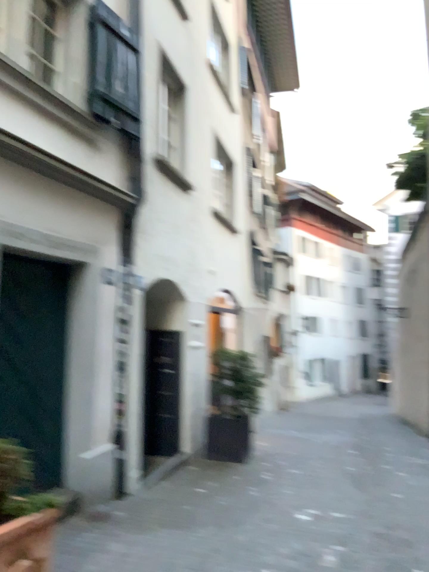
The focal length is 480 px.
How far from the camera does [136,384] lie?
4824mm

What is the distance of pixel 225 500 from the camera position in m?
4.51

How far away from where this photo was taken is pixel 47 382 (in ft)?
13.1

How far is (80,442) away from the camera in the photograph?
168 inches

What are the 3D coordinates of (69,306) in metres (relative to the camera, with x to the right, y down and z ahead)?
(-1.29, 0.24, 4.30)

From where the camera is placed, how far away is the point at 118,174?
4.66 meters

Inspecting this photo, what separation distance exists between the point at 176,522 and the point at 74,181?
2.96 m

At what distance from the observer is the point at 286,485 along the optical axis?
194 inches

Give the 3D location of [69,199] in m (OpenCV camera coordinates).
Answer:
(-1.21, -0.68, 4.03)

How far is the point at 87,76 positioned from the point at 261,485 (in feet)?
14.2

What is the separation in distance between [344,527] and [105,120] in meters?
4.14

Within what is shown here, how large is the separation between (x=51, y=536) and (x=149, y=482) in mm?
2391

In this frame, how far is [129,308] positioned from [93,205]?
3.53 ft

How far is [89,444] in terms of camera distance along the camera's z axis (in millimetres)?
4348

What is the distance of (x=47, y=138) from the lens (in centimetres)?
376

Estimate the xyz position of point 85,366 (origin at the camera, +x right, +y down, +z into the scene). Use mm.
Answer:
(-1155, 777, 4305)

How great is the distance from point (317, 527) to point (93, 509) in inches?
75.1

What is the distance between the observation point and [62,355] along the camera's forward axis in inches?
167
